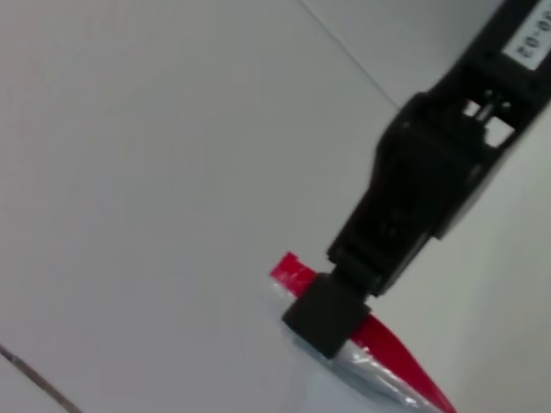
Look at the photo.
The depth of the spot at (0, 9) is 54.1 cm.
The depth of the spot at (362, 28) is 81.7 cm.
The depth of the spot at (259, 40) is 71.1 cm.
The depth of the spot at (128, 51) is 60.4 cm.
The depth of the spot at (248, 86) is 68.0 cm.
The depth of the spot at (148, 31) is 62.6 cm.
